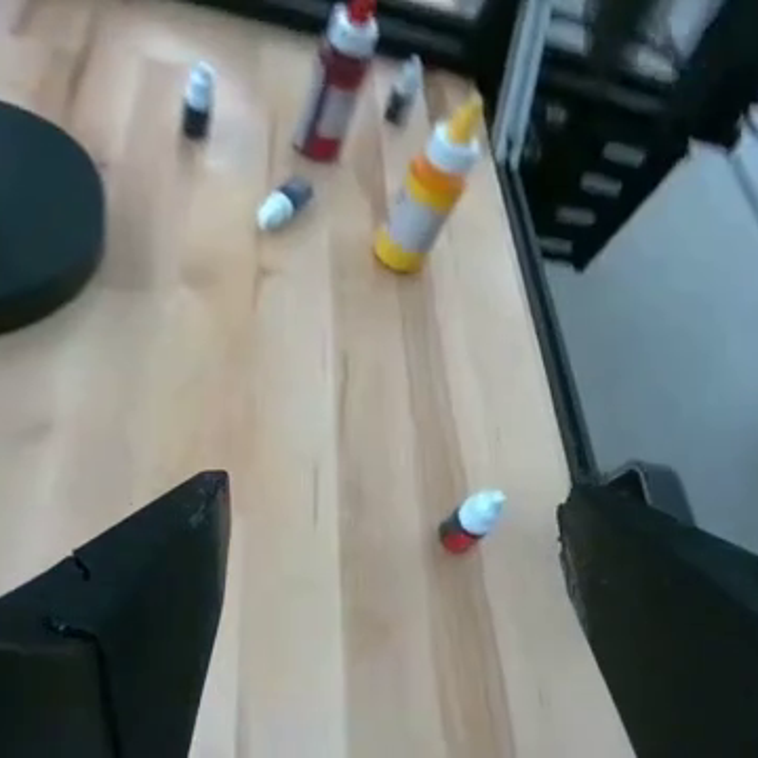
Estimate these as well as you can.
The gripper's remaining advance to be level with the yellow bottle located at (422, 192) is 312 millimeters.
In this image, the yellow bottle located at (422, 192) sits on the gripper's right.
